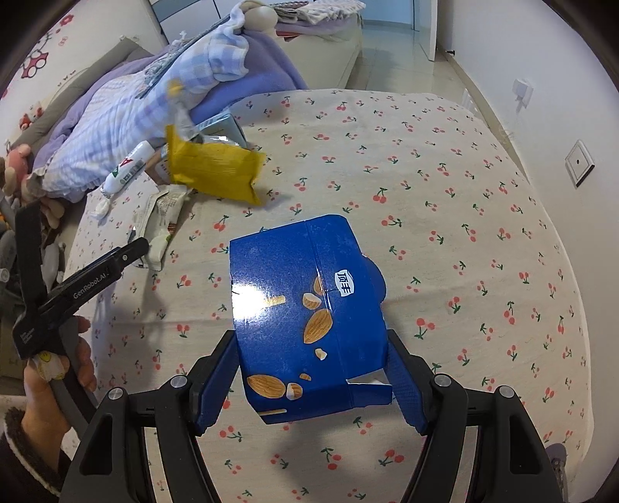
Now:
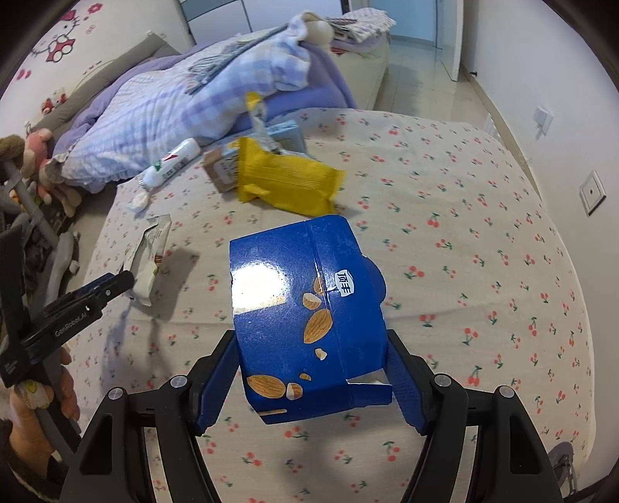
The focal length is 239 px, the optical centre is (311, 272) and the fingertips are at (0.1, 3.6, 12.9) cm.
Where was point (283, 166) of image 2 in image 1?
[202, 155]
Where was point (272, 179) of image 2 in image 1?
[196, 168]
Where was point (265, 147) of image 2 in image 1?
[185, 137]
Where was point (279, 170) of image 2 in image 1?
[200, 159]
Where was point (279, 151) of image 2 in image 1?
[201, 140]
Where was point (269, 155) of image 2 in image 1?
[189, 145]
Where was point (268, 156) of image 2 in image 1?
[188, 146]
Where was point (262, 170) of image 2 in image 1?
[186, 160]
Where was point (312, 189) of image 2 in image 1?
[233, 175]
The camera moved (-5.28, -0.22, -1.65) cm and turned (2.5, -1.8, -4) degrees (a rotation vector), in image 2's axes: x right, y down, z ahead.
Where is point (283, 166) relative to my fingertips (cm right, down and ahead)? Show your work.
Match in image 1: (202, 155)
Lens distortion: too large to triangulate
Depth by eye ≈ 20.7 cm
Right of the camera ≈ -2.7 cm
Down from the camera ≈ -9.9 cm
Offset = (right, down, depth) - fingertips = (-2.7, -9.9, 20.7) - (0.1, 3.6, 12.9) = (-2.8, -13.5, 7.8) cm
Is that point where the fingertips would close? no
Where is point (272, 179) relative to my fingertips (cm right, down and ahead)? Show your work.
Match in image 1: (196, 168)
Lens distortion: too large to triangulate
Depth by eye ≈ 22.0 cm
Right of the camera ≈ -3.8 cm
Down from the camera ≈ -9.1 cm
Offset = (right, down, depth) - fingertips = (-3.8, -9.1, 22.0) - (0.1, 3.6, 12.9) = (-3.9, -12.7, 9.1) cm
Is that point where the fingertips would close? no
